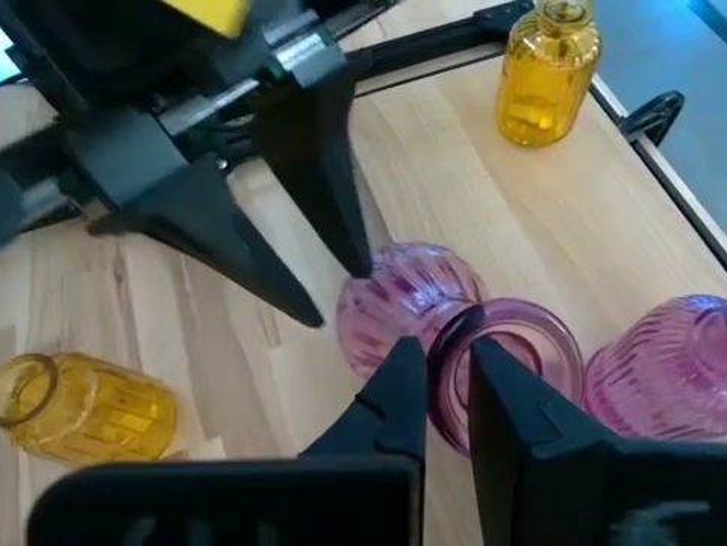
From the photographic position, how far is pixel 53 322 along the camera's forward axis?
1.271ft

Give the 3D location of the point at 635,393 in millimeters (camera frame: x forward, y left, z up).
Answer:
(224, -129, -57)

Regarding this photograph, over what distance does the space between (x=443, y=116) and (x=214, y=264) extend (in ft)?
0.921

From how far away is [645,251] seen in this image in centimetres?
31.9

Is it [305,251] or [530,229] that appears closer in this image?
[530,229]

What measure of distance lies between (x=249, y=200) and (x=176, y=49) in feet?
0.979

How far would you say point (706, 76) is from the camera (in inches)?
60.33

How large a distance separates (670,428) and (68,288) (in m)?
0.418

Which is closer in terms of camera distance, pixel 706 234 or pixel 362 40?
pixel 706 234

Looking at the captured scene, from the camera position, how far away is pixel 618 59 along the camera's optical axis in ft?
5.246

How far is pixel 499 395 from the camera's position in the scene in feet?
0.242

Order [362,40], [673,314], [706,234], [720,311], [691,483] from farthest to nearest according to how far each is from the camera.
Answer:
[362,40] > [706,234] > [673,314] > [720,311] > [691,483]

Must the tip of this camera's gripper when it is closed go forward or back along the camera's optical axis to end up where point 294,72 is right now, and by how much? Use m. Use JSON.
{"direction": "forward", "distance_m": 0.043}

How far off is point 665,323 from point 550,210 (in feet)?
0.484

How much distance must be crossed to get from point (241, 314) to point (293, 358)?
5.5 cm

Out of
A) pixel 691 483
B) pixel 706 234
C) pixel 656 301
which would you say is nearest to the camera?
pixel 691 483

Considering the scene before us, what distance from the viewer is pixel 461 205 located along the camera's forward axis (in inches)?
13.77

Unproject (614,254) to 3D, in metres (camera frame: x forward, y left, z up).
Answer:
(0.321, -0.170, 0.013)

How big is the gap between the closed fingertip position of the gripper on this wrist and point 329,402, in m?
0.245

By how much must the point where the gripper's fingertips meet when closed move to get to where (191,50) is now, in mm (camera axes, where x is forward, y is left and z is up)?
(22, 62, 76)

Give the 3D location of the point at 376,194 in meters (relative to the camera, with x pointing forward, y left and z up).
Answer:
(0.362, -0.010, 0.057)

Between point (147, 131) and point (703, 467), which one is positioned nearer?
point (703, 467)

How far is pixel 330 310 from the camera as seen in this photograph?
0.370 m

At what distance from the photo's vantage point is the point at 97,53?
0.122m

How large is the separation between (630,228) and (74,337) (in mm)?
412

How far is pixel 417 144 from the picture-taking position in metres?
0.378

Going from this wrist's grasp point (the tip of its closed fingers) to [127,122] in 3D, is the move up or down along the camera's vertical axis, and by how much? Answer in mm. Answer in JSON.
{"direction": "up", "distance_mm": 57}
